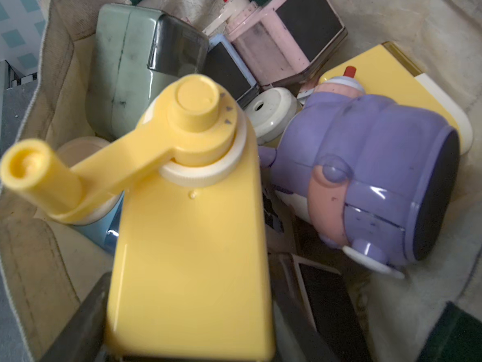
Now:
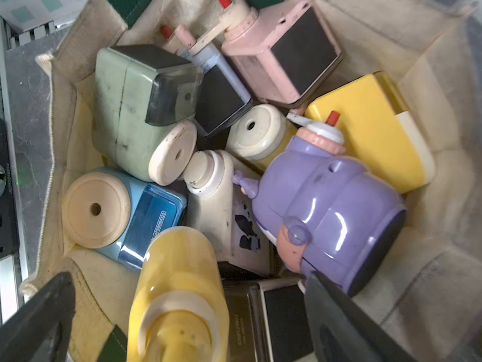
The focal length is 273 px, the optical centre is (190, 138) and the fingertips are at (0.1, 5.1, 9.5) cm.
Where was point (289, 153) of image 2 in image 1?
[307, 109]
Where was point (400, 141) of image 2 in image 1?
[424, 100]
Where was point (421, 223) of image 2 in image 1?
[475, 183]
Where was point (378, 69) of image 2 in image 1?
[386, 39]
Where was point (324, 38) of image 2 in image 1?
[327, 7]
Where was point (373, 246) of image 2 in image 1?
[433, 166]
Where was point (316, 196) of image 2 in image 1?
[350, 125]
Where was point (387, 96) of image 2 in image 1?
[400, 61]
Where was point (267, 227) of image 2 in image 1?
[293, 189]
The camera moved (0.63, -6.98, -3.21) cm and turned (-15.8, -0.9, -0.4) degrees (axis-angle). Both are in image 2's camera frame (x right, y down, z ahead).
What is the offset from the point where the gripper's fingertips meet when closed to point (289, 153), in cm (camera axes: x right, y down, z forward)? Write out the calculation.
Same point in image 1: (307, 109)
Lens distortion: small
With the camera's turn undone = (307, 109) rotated by (15.8, 0.9, 0.4) degrees = (321, 29)
Disparity in y = 29 − 153 = -124 px
Pixels from centre = 29 − 138 = -109 px
Depth = (focal length × move down − pixels from centre × move ahead) ÷ disparity = (273 × (-6.98) − (-109) × (-3.21)) ÷ (-124) = (-1905.54 − 349.89) ÷ (-124) = -2255.43 ÷ (-124) = 18.2 cm
Right of the camera = (x − centre x) × depth ÷ focal length = (289 − 190) × 18.2 ÷ 273 = 6.6 cm
Down from the camera = (y − centre y) × depth ÷ focal length = (153 − 138) × 18.2 ÷ 273 = 1.0 cm
From the fingertips = (right, down, depth) − fingertips = (6.6, 1.0, 18.2) − (0.1, 5.1, 9.5) = (6.5, -4.1, 8.7) cm
Would closing now pinch that exact spot? no
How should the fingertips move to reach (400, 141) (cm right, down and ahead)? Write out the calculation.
Same point in image 1: (424, 100)
Lens distortion: small
With the camera's turn undone = (424, 100) rotated by (15.8, 0.9, 0.4) degrees = (452, 19)
Disparity in y = 19 − 141 = -122 px
Pixels from centre = 19 − 138 = -119 px
Depth = (focal length × move down − pixels from centre × move ahead) ÷ disparity = (273 × (-6.98) − (-119) × (-3.21)) ÷ (-122) = (-1905.54 − 381.99) ÷ (-122) = -2287.53 ÷ (-122) = 18.8 cm
Right of the camera = (x − centre x) × depth ÷ focal length = (400 − 190) × 18.8 ÷ 273 = 14.5 cm
Down from the camera = (y − centre y) × depth ÷ focal length = (141 − 138) × 18.8 ÷ 273 = 0.2 cm
From the fingertips = (right, down, depth) − fingertips = (14.5, 0.2, 18.8) − (0.1, 5.1, 9.5) = (14.4, -4.9, 9.3) cm
Would closing now pinch that exact spot? no
